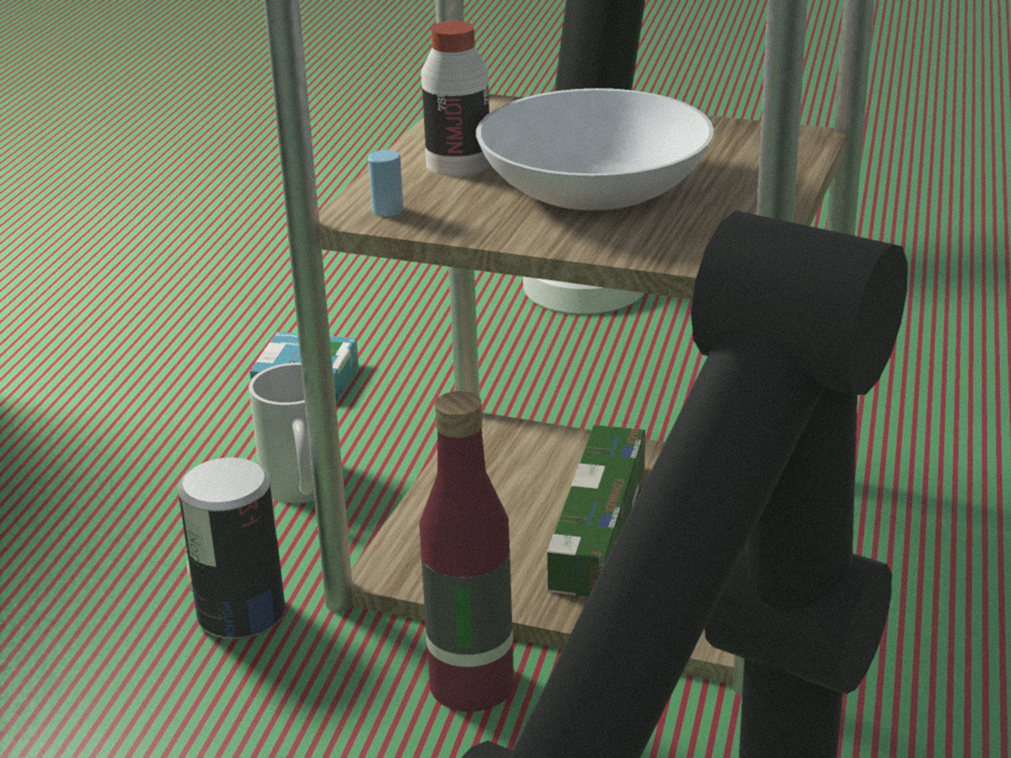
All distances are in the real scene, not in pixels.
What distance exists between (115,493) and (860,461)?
2.073ft

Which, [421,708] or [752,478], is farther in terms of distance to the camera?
[421,708]

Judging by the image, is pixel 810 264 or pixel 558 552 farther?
pixel 558 552

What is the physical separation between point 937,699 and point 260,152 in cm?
120.6

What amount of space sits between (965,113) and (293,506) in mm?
1149

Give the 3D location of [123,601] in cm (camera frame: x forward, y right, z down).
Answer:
(127.0, -29.2, 17.0)

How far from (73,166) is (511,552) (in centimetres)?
100.8

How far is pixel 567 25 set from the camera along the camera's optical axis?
156.3 centimetres

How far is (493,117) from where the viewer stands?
1.155m

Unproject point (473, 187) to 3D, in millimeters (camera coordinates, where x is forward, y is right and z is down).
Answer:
(1155, -22, -133)

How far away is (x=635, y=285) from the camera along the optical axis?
3.413 feet

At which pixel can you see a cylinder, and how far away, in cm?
(386, 183), 110.2 cm

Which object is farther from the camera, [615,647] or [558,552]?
[558,552]

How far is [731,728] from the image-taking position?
1.128 metres

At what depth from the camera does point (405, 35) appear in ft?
8.037

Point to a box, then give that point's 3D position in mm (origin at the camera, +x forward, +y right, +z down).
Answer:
(596, 508), at (1268, 69, 99)

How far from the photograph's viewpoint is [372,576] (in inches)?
49.73

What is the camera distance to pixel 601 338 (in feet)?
5.300

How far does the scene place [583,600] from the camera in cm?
123.0
